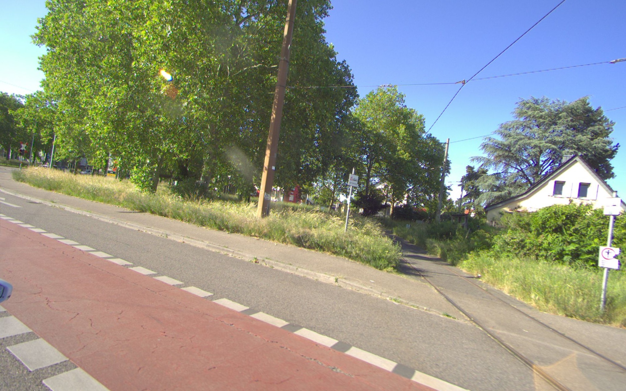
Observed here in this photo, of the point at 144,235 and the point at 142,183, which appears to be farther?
the point at 142,183

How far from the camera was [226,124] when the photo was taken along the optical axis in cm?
1604

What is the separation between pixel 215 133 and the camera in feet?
52.0

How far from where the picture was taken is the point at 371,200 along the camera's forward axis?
44055 mm

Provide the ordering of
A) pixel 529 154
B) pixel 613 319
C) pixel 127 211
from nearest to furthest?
pixel 613 319
pixel 127 211
pixel 529 154

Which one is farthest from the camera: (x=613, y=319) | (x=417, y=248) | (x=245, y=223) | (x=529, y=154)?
(x=529, y=154)

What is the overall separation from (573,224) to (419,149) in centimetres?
3272

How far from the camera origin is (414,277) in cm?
876

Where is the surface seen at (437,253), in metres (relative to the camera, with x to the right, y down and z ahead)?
(5.80, 2.23, 15.20)

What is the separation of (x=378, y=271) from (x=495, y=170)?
42176mm

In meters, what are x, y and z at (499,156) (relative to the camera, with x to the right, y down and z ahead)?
(22.41, -5.59, 38.96)

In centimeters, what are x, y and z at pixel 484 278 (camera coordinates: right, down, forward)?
(523, 220, 990)

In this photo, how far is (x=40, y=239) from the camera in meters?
6.94

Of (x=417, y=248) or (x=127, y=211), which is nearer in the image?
(x=127, y=211)

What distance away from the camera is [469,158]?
131 feet

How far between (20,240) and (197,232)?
4671mm

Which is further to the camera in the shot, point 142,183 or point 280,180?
point 142,183

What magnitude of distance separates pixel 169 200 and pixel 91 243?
8.52 m

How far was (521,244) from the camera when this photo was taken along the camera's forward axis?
11330mm

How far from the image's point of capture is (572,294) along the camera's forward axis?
22.5ft

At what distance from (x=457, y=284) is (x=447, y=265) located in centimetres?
403

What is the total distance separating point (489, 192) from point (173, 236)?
123ft

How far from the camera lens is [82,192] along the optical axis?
17.6 metres
